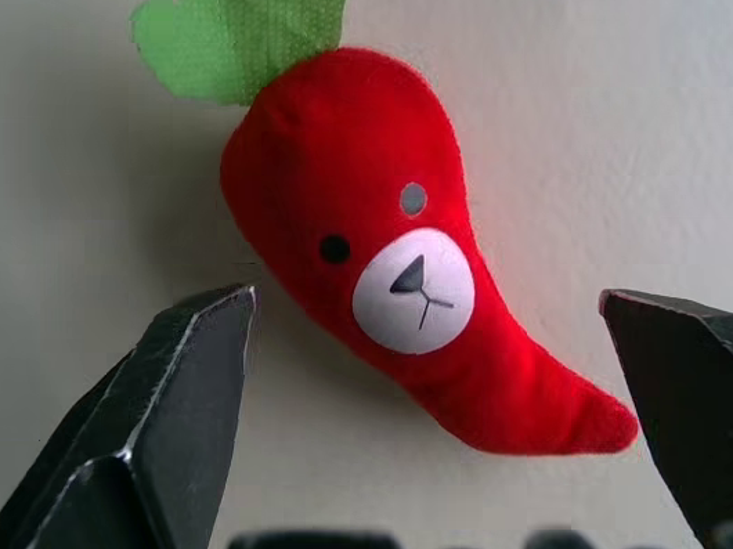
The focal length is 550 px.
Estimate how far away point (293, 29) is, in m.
0.115
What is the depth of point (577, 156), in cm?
16.4
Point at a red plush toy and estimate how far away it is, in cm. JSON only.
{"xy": [343, 179], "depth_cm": 11.3}
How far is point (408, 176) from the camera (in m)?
0.117
